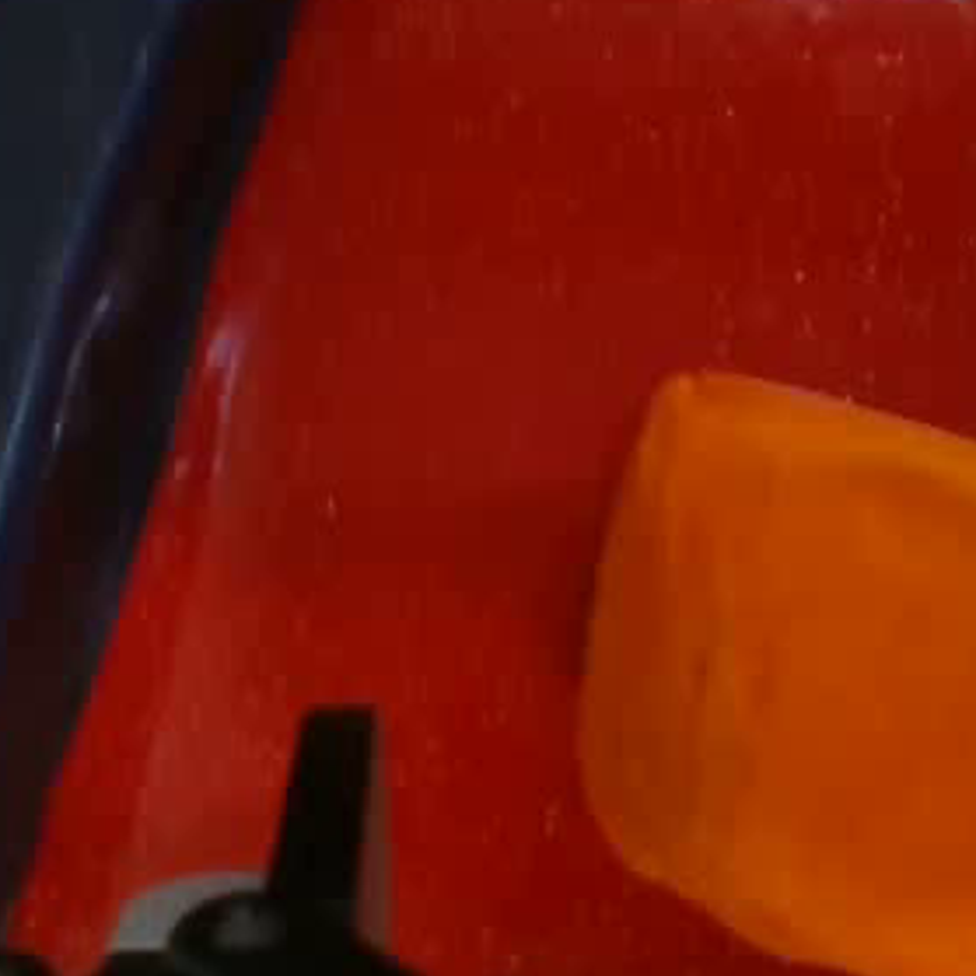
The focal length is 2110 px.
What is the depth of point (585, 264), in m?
0.248
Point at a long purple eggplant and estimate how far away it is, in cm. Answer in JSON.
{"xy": [5, 435], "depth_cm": 21.9}
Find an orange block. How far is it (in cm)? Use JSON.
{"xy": [911, 690], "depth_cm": 18.0}
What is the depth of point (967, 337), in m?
0.242
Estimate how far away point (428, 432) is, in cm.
24.9
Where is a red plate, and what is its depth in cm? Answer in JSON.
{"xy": [736, 15], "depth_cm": 24.9}
